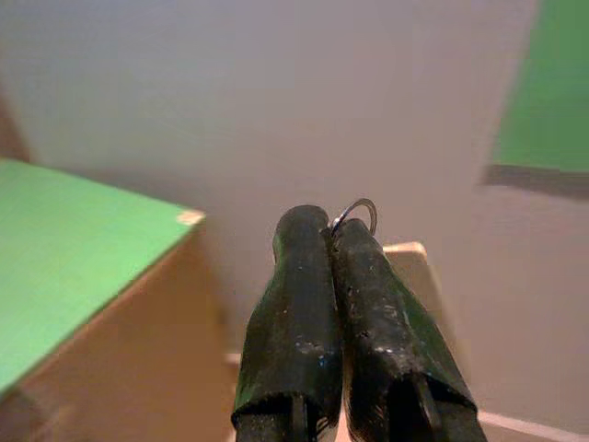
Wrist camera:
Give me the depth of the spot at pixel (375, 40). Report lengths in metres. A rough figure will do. Seen from the camera, the spot at pixel (375, 40) lies at a depth of 0.36 meters.
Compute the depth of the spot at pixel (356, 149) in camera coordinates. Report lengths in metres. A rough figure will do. The camera's distance to the spot at pixel (356, 149) comes out to 0.43 meters.
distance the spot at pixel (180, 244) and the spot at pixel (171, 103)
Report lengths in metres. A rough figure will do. The actual distance between the spot at pixel (180, 244) and the spot at pixel (171, 103) is close to 0.18 meters.
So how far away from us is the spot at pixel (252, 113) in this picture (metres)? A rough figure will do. Measured from the camera, the spot at pixel (252, 113) is 0.44 meters away.
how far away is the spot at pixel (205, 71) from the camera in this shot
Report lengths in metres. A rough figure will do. The spot at pixel (205, 71) sits 0.43 meters from the camera.
